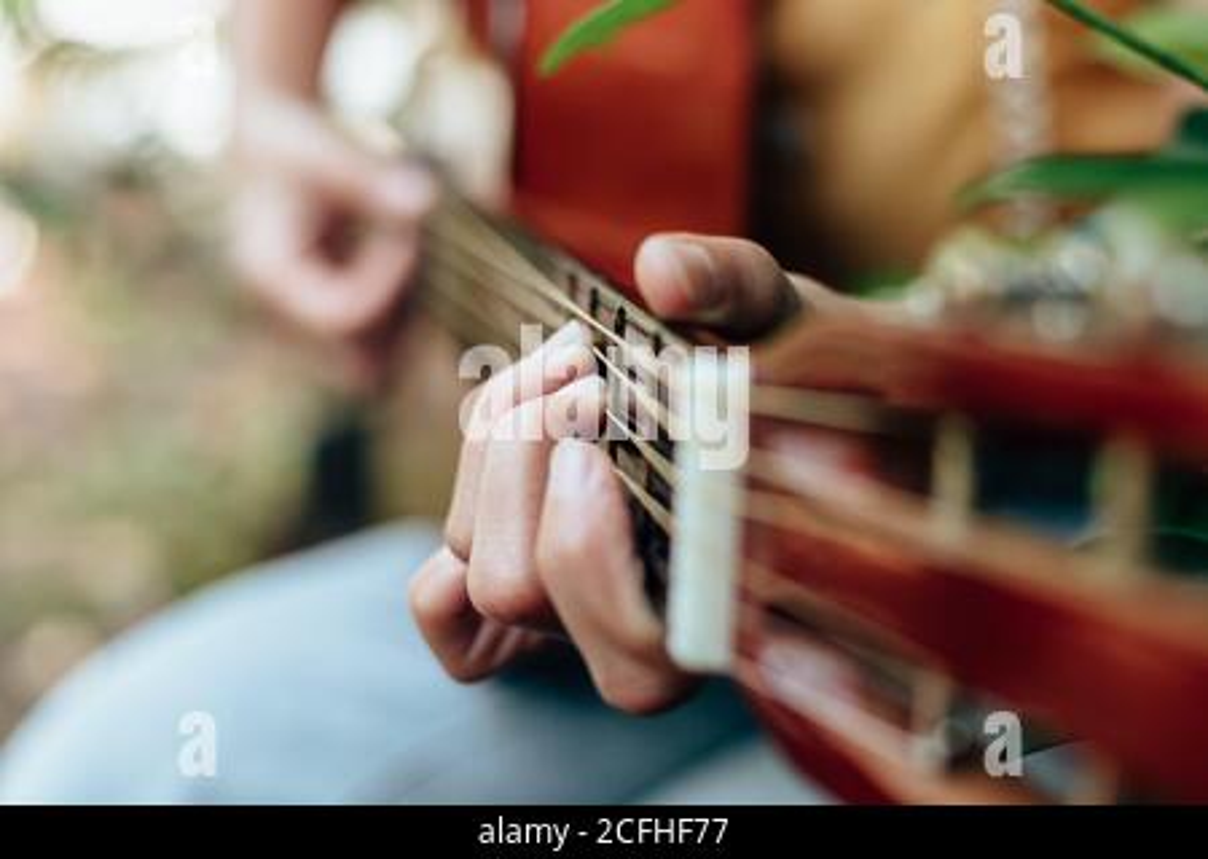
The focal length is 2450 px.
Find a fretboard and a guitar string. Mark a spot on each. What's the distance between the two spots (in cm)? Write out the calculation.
Fretboard: at (551, 296), depth ≈ 45.6 cm
Guitar string: at (616, 420), depth ≈ 41.5 cm
Gap in the image plane ≈ 2.6 cm
Depth gap = 45.6 − 41.5 = 4.1 cm
Distance = √(gap in the image plane² + depth gap²) = √(2.6² + 4.1²) = 4.9 cm
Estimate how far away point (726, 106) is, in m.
0.609
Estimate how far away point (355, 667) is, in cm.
60.3
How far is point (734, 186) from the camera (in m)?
0.605
